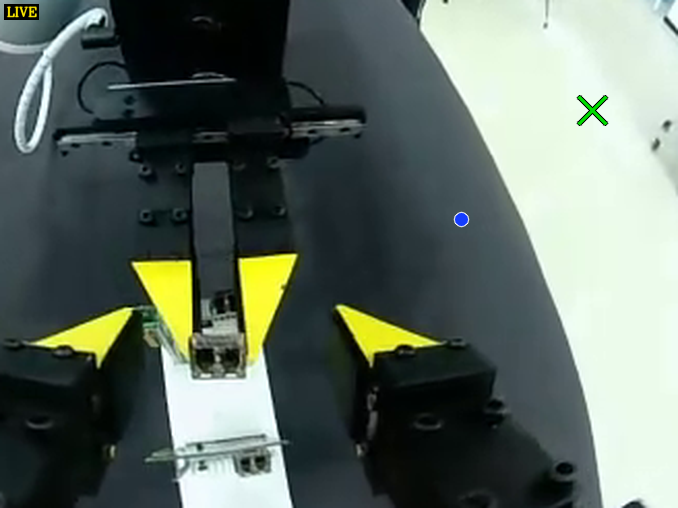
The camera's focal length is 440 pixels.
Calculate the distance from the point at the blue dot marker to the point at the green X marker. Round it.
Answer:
Estimated: 75 in.
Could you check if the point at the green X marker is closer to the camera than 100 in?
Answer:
Yep.
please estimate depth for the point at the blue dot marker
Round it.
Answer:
About 17 in.
